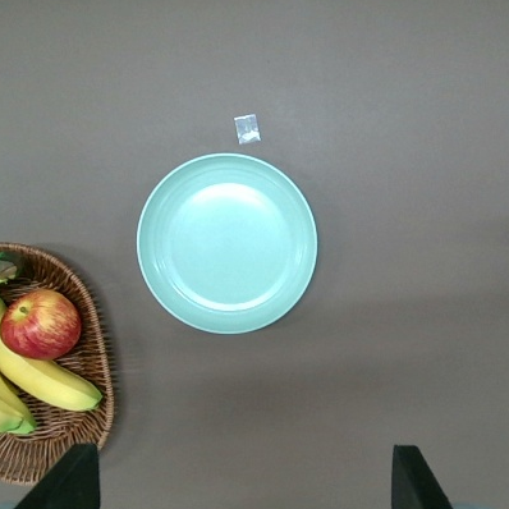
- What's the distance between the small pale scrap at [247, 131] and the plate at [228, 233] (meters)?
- Measured point to point, the small pale scrap at [247, 131] and the plate at [228, 233] are 0.116 m apart.
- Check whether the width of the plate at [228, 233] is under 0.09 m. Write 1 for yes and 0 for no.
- 0
